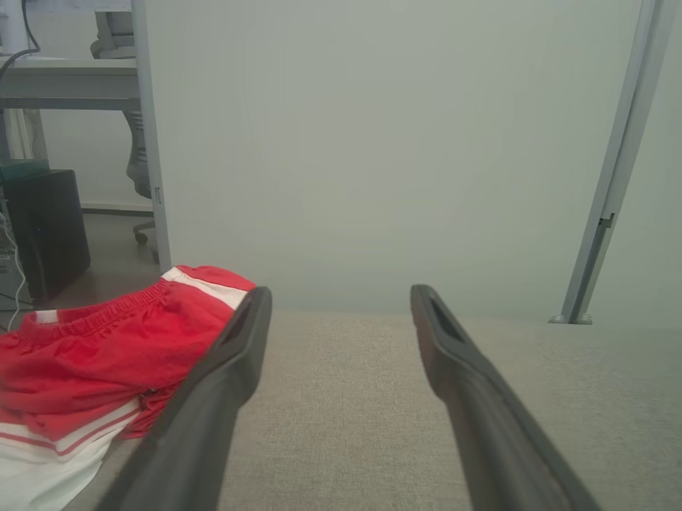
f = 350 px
> Please give distance of point 531,101 from point 79,321. Give it in millimetres.
815
> what is distance between point 670,107 and point 109,222
Give it in millimetres.
2993
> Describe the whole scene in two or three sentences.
Red and white fabric lies crumpled on a grey, textured surface at the left, with two dark gripper fingers reaching in from the bottom. Behind it stands a pale partition with a metal post on the right. Past the partition on the left, part of a desk, an office chair and a dark box-shaped object can be seen.
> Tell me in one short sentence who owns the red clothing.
The photo can't show who owns it.
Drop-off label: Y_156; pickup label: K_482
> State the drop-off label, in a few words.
The label is Y_156.
> how far apart the garment located at 98,347 and point 106,247
Give it in millimetres.
2136
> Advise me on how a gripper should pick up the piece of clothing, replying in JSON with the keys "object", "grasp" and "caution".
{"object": "red clothing with white trim", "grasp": "pinch a raised fold of the fabric and lift slowly", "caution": "it is soft and may unfold or drag the white fabric beside it"}
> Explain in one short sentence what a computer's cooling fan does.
It moves air through the computer to carry heat away from its parts.
